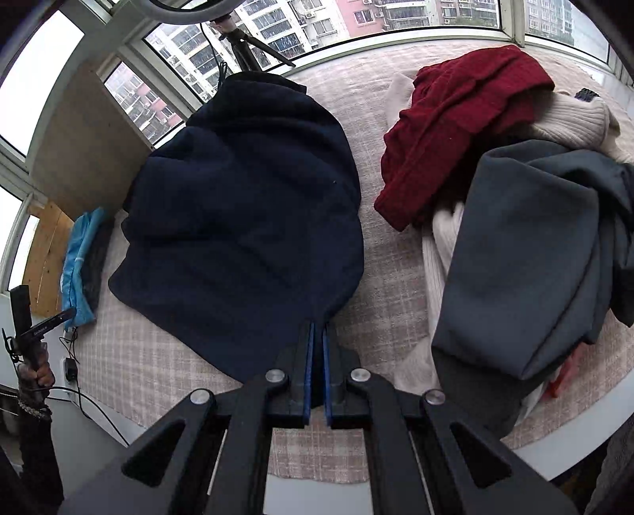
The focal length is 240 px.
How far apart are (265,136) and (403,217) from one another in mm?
177

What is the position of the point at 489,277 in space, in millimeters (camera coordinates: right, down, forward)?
(85, 6, 101)

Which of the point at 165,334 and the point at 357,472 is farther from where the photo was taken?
the point at 165,334

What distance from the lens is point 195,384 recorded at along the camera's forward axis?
23.4cm

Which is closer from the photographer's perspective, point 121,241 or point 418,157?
point 418,157

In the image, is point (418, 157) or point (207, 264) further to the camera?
point (207, 264)

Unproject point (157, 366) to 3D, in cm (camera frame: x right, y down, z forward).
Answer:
(-22.8, 14.3, 26.8)

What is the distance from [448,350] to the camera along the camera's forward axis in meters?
0.113

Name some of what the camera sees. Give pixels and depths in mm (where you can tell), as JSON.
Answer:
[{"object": "grey garment", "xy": [527, 261], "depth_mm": 85}, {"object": "red sweater", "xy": [456, 123], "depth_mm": 132}, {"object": "cream knit", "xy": [570, 118]}]

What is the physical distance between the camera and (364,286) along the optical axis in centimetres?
22.3

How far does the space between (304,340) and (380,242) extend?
0.500 ft

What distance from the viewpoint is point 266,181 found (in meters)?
0.245

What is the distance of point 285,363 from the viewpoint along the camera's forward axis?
9.0 centimetres

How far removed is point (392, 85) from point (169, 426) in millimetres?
427

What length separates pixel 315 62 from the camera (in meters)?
0.429

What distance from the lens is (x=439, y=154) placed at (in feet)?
0.493

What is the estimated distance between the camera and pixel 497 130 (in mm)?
115

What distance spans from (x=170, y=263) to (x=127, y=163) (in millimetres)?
439
